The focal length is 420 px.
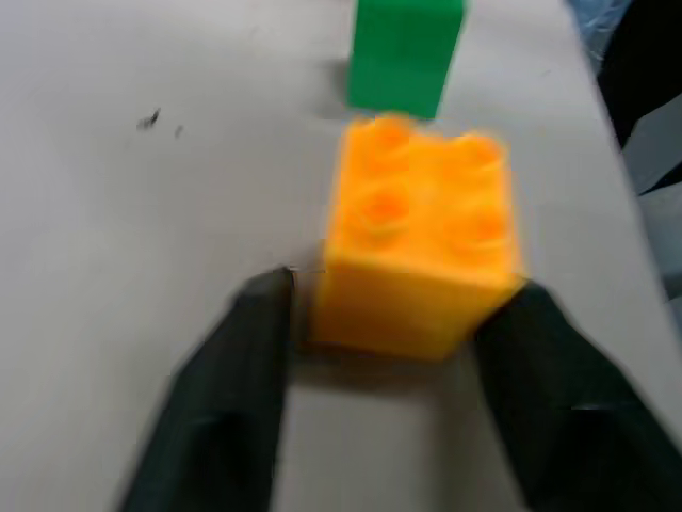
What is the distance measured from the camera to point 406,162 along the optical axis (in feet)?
0.283

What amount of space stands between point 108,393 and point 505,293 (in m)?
0.083

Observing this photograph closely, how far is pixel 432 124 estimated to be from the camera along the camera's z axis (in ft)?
0.498

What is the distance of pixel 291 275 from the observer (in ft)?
0.312

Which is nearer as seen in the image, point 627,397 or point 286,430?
point 627,397

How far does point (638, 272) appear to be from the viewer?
0.395ft

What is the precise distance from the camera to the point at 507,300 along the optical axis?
83 millimetres

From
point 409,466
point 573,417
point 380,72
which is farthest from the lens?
point 380,72

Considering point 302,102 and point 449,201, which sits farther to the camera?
point 302,102

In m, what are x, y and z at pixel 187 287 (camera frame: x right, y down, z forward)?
(-0.039, 0.007, 0.105)

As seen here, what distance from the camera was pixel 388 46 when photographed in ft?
0.425

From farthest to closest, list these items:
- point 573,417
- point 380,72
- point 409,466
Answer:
point 380,72 → point 409,466 → point 573,417

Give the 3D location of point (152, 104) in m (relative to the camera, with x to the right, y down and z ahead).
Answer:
(-0.066, -0.054, 0.146)

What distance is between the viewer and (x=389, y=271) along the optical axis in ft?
0.246

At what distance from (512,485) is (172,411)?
0.220 feet

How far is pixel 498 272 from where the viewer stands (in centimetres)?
7.6

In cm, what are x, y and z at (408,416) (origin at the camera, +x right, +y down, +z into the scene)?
(1.5, 3.4, 9.0)

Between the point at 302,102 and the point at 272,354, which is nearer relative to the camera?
the point at 272,354

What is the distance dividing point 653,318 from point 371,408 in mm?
82

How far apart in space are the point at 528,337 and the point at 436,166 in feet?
0.125

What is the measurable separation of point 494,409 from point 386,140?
59mm

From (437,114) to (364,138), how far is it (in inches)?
3.01

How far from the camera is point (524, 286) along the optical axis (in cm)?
8.7
